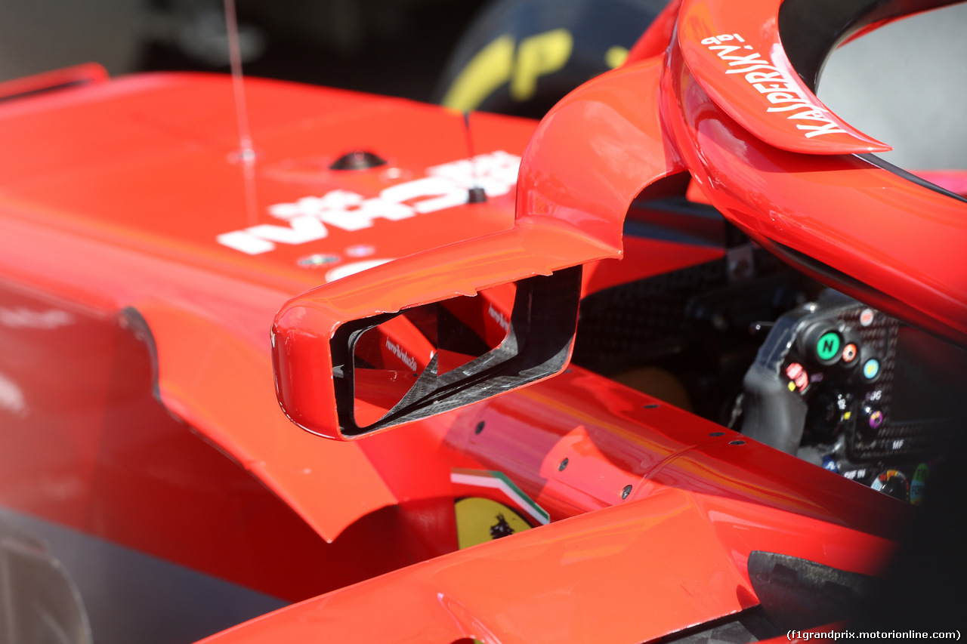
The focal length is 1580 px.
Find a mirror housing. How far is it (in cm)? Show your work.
Location: (423, 288)
Opposite edges: (278, 383), (600, 252)
Apparent size = √((600 − 278)² + (383 − 252)²) = 348 px
True size ≈ 21.3 cm
Distance = focal length × true size ÷ apparent size = 1580 × 21.3 ÷ 348 = 96.7 cm
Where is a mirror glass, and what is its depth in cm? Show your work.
Location: (424, 349)
Opposite edges: (353, 393), (514, 293)
Apparent size = √((514 − 353)² + (393 − 293)²) = 190 px
True size ≈ 11.9 cm
Distance = focal length × true size ÷ apparent size = 1580 × 11.9 ÷ 190 = 99.0 cm
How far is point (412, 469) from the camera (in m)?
1.159
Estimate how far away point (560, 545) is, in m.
0.942
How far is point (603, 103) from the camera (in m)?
1.030
